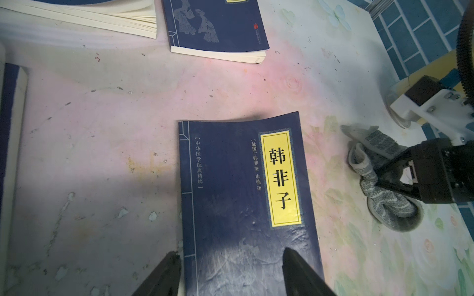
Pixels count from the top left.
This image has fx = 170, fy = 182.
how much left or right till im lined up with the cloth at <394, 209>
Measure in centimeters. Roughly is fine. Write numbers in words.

Twenty-five centimetres right.

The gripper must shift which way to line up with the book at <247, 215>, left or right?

Right.

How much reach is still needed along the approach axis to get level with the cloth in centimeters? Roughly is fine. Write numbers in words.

Thirteen centimetres.

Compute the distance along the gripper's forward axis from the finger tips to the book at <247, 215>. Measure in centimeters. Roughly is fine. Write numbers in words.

Six centimetres.

